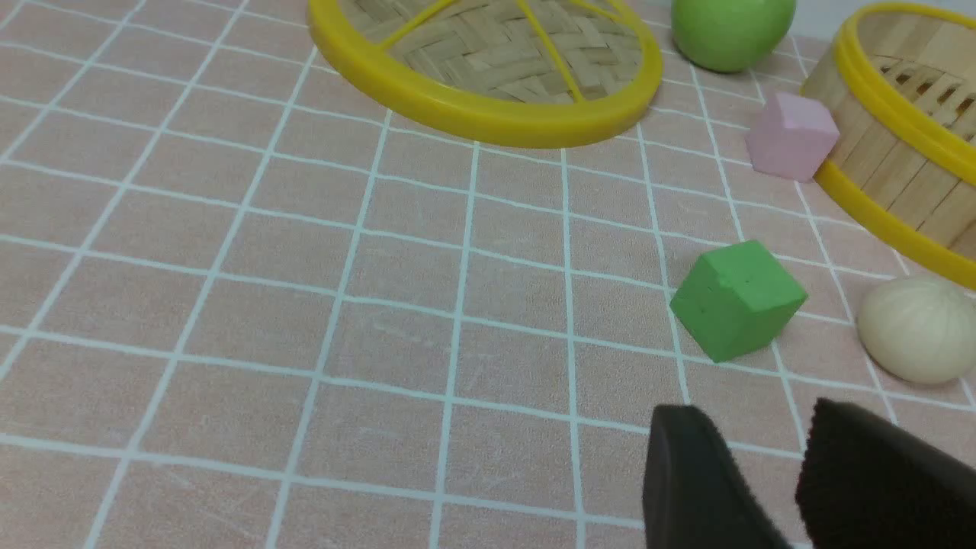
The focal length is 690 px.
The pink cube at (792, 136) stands 3.5 centimeters high.
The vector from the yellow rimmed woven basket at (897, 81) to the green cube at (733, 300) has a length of 32.1 centimeters.
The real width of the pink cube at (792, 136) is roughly 4.4 centimeters.
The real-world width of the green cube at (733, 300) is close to 4.8 centimeters.
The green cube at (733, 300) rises 3.4 centimeters from the tabletop.
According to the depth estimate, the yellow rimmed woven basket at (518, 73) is 37.2 centimeters from the camera.
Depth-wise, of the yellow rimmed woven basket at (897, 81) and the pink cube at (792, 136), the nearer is the pink cube.
